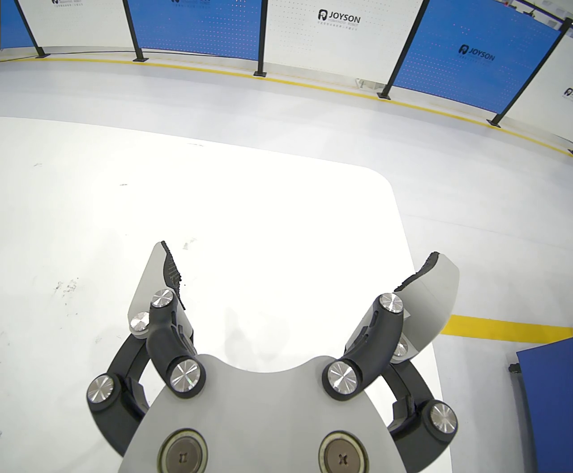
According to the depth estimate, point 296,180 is 36.8 centimetres from the camera.
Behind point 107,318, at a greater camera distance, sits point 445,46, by 168.4 centimetres.
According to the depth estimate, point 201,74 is 216.0 centimetres from the camera.
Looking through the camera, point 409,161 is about 166.3 centimetres away.
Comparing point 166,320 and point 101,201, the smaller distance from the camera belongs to point 166,320.
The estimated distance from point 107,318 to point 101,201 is 18.3 centimetres.
